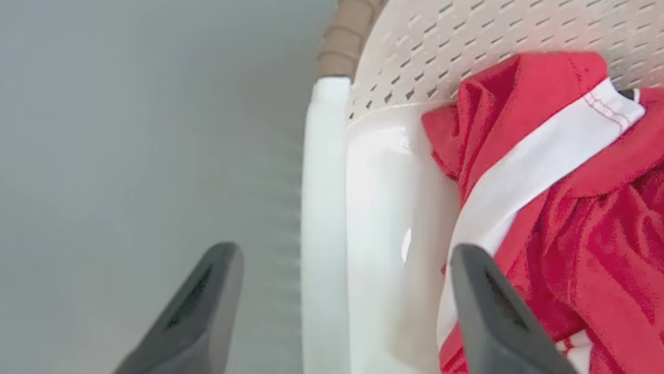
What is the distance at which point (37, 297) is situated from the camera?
9.69 inches

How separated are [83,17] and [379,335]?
211 mm

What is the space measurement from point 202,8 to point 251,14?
0.082 ft

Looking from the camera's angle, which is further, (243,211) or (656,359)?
(243,211)

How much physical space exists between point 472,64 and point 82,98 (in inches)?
7.23

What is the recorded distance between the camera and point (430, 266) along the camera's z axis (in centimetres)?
25.1

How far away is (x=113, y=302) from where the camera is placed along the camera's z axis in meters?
0.253

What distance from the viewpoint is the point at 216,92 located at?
0.273m

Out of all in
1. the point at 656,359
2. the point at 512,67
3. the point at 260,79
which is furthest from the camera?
the point at 260,79

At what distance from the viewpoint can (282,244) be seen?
0.271m

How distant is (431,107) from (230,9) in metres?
0.114

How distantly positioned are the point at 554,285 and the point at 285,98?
157mm

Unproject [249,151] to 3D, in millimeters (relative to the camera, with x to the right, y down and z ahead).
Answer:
(-42, -18, 273)

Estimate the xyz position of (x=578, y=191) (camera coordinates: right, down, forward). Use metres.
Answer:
(0.101, 0.002, 0.217)

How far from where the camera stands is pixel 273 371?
0.260 metres

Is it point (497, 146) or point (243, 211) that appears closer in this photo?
point (497, 146)

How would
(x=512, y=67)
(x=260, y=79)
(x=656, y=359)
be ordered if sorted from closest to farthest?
(x=656, y=359) < (x=512, y=67) < (x=260, y=79)

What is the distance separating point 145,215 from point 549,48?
0.201m

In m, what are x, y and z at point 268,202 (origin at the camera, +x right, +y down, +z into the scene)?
(-0.033, 0.008, 0.272)

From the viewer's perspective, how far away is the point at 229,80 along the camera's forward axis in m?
0.275

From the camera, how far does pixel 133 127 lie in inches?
10.34

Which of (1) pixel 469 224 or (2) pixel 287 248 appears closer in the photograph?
(1) pixel 469 224

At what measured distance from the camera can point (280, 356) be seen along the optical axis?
0.859 feet
